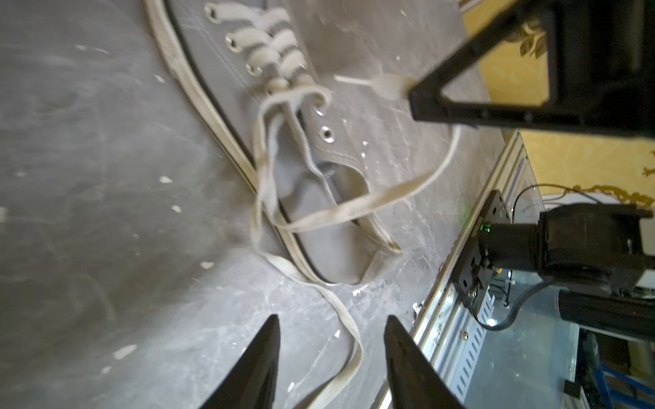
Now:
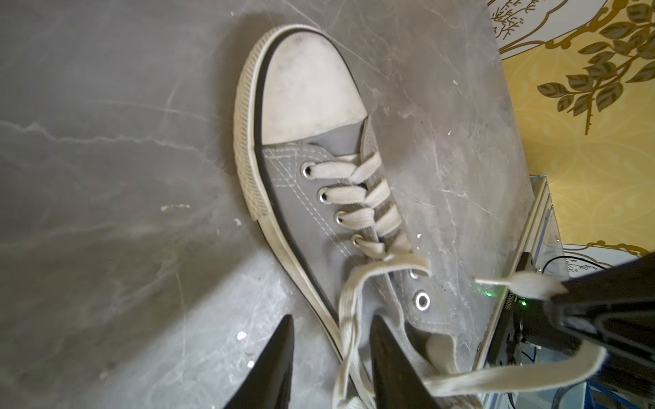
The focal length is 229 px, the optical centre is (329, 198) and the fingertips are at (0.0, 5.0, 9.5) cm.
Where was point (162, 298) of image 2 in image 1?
[80, 125]
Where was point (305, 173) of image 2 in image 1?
[210, 16]
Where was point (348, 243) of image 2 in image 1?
[262, 94]
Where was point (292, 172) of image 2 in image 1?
[197, 13]
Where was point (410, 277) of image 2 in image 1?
[315, 113]
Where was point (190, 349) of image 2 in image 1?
[111, 177]
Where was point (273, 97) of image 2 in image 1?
out of view
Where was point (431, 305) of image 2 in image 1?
[336, 139]
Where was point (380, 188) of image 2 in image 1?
[283, 34]
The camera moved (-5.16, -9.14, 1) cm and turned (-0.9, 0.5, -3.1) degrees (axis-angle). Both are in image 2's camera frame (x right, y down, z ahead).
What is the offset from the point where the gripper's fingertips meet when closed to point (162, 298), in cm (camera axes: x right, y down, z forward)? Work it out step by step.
Same point in image 1: (80, 125)
Lens distortion: small
With the camera's turn undone = (80, 125) rotated by (0.9, -0.5, 3.1) degrees = (79, 107)
Parallax in y = 107 − 298 = -191 px
Pixels from centre = 107 − 198 = -91 px
Depth = (focal length × move down − pixels from centre × move ahead) / parallax = (229 × (-9.14) − (-91) × 1) / (-191) = (-2093.06 − (-91)) / (-191) = -2002.06 / (-191) = 10.5 cm
Right of the camera ≈ -7.7 cm
Down from the camera ≈ 4.3 cm
Offset = (right, down, depth) − fingertips = (-7.7, 4.3, 10.5) − (0.0, 5.0, 9.5) = (-7.7, -0.7, 1.0) cm
Between the fingers? no
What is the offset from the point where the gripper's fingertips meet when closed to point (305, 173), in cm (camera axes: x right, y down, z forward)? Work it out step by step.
Same point in image 1: (210, 16)
Lens distortion: small
With the camera's turn undone = (210, 16) rotated by (0.9, -0.5, 3.1) degrees = (216, 3)
Parallax in y = 3 − 173 = -170 px
Pixels from centre = 3 − 198 = -195 px
Depth = (focal length × move down − pixels from centre × move ahead) / parallax = (229 × (-9.14) − (-195) × 1) / (-170) = (-2093.06 − (-195)) / (-170) = -1898.06 / (-170) = 11.2 cm
Right of the camera = (x − centre x) × depth / focal length = (305 − 329) × 11.2 / 229 = -1.2 cm
Down from the camera = (y − centre y) × depth / focal length = (173 − 198) × 11.2 / 229 = -1.2 cm
Offset = (right, down, depth) − fingertips = (-1.2, -1.2, 11.2) − (0.0, 5.0, 9.5) = (-1.2, -6.2, 1.7) cm
Between the fingers? no
